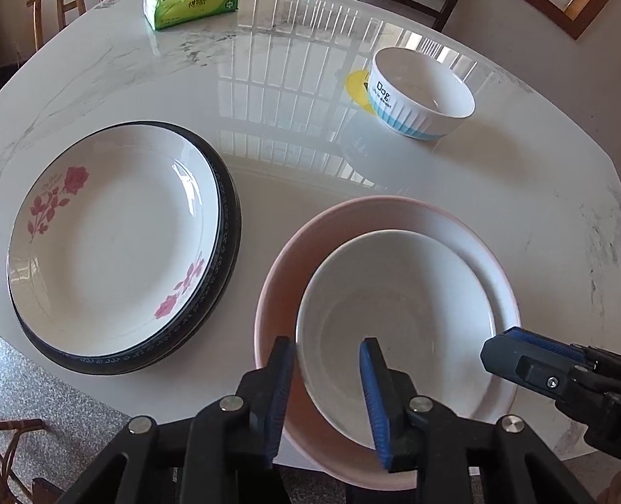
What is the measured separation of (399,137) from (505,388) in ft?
0.84

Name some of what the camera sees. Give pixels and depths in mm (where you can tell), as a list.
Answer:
- wide pale pink shallow bowl (380, 218): 160 mm
- dark-rimmed plate (223, 268): 181 mm
- glossy white marble-patterned round table (310, 158): 262 mm
- blue band (406, 124)
- green tissue pack (190, 1)
- plain white ceramic bowl (395, 323): 166 mm

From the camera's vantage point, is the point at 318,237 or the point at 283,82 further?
the point at 283,82

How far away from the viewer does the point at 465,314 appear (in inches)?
6.15

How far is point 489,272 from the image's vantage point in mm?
158

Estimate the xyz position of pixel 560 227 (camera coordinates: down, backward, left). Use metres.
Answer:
(-0.036, -0.311, -0.334)

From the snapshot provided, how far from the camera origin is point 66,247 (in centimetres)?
17.7

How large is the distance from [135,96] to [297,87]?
179 mm

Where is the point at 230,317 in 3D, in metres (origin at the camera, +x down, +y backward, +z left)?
(0.044, -0.198, 0.054)

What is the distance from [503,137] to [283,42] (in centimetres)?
33.1

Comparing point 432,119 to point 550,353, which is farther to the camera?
point 432,119

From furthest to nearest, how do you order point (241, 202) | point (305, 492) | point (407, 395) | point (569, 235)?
point (305, 492) > point (569, 235) > point (241, 202) > point (407, 395)

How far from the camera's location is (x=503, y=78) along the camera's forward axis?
0.45 meters

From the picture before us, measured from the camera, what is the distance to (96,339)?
0.501ft

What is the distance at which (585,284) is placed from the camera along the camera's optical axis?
28.7cm

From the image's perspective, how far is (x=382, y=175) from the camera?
0.27m

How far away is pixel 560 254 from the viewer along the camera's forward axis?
292 millimetres

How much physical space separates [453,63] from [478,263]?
444 millimetres
